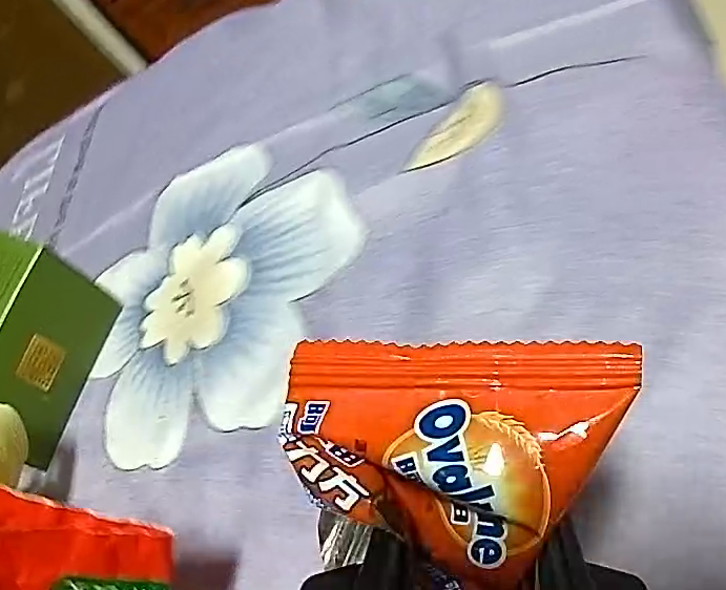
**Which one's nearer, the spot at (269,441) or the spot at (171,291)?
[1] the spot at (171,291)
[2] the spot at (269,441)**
[2] the spot at (269,441)

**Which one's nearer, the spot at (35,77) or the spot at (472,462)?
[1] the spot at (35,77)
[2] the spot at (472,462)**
[2] the spot at (472,462)

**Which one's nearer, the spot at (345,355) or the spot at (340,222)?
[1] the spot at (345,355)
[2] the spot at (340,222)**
[1] the spot at (345,355)

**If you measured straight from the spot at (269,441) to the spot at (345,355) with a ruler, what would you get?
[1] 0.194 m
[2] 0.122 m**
[2] 0.122 m

